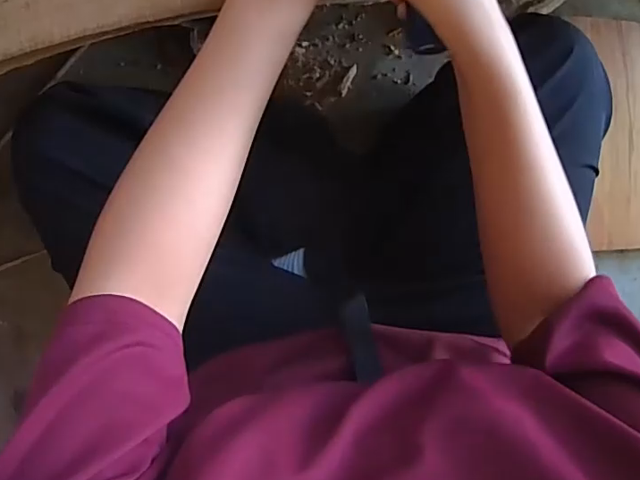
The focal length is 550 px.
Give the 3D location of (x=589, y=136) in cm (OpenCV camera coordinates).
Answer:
(25.6, -9.3, 47.0)

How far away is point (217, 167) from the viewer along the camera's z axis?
33.7 centimetres

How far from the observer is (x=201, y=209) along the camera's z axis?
1.106 ft

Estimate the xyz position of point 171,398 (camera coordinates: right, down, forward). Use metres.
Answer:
(-0.087, 0.095, 0.308)

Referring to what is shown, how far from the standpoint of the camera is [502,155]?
0.33 meters

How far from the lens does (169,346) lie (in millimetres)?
327

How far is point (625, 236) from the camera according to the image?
0.70m

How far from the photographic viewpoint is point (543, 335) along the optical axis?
337 mm

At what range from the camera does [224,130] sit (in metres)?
0.33

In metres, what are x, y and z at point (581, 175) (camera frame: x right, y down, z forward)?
(0.248, -0.057, 0.478)

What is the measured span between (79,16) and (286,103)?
0.34 meters

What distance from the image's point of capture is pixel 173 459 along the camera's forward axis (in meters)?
0.27

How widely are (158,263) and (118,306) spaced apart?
0.04 meters

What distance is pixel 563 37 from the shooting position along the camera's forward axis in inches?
18.37
